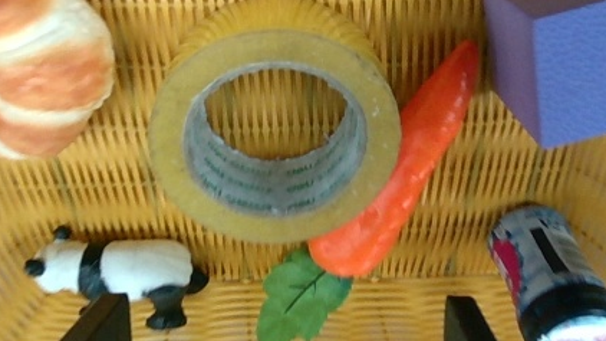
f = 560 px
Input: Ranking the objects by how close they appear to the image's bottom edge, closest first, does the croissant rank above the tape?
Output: no
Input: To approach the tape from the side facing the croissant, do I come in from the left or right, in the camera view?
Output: left
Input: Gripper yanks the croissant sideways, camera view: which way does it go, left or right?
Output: right
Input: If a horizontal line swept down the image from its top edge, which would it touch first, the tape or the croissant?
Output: the croissant
